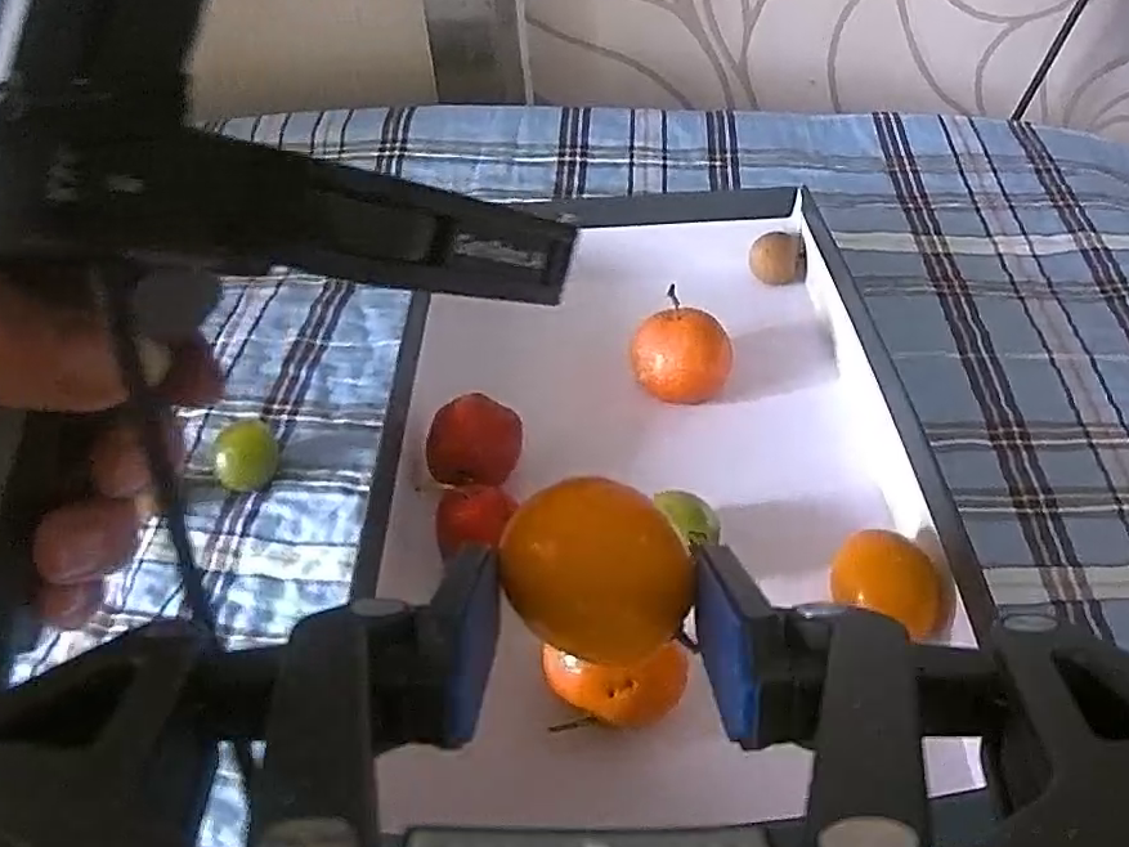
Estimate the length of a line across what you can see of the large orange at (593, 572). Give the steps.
Physical size ≈ 2.5 cm
Edge pixels: (529, 626), (664, 515)
Size in pixels = √((664 - 529)² + (626 - 515)²) = 175 px
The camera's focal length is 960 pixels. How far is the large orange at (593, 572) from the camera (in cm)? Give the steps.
Depth = focal length × physical size / size in pixels = 960 × 2.5 / 175 = 13.7 cm
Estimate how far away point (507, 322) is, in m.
0.42
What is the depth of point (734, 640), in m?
0.10
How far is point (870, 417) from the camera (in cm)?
34.1
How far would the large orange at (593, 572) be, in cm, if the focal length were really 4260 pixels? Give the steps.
Depth = focal length × physical size / size in pixels = 4260 × 2.5 / 175 = 60.9 cm
